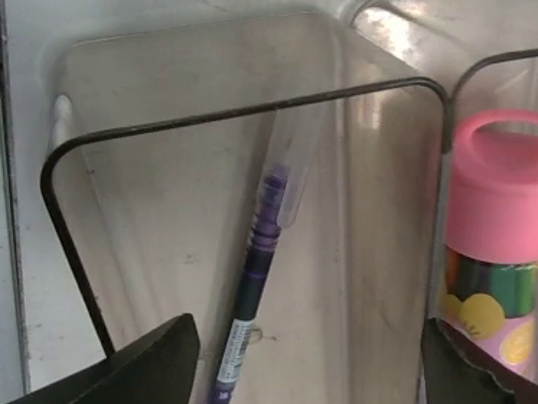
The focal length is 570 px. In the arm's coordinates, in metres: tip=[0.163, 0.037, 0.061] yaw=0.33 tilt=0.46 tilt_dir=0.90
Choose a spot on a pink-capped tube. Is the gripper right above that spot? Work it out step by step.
Pink-capped tube: at (514, 211)
Spot straight below the gripper: (262, 235)
Offset right in the image ~ 0.066 m
Offset up in the image ~ 0.016 m
Image right, in the arm's axes = (cos(yaw), sin(yaw)) = (cos(0.33), sin(0.33)) = (0.946, 0.324)
Image up, in the arm's axes = (-sin(yaw), cos(yaw)) = (-0.324, 0.946)
Move = offset right * image right + offset up * image up = 0.066 * (0.946, 0.324) + 0.016 * (-0.324, 0.946) = (0.057, 0.037) m
Target = tip + move = (0.163, 0.037) + (0.057, 0.037) = (0.220, 0.074) m
Distance to move = sqrt(0.057**2 + 0.037**2) = 0.068 m
Lined up (within 0.02 m)? 0.068 >= 0.02, so no
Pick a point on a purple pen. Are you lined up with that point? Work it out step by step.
Purple pen: at (250, 292)
Spot straight below the gripper: (262, 235)
Offset right in the image ~ -0.006 m
Offset up in the image ~ -0.021 m
Image right, in the arm's axes = (cos(yaw), sin(yaw)) = (cos(0.33), sin(0.33)) = (0.946, 0.324)
Image up, in the arm's axes = (-sin(yaw), cos(yaw)) = (-0.324, 0.946)
Move = offset right * image right + offset up * image up = -0.006 * (0.946, 0.324) + (-0.021) * (-0.324, 0.946) = (0.001, -0.022) m
Target = tip + move = (0.163, 0.037) + (0.001, -0.022) = (0.164, 0.015) m
Distance to move = sqrt(0.001**2 + (-0.022)**2) = 0.022 m
Lined up (within 0.02 m)? 0.022 >= 0.02, so no
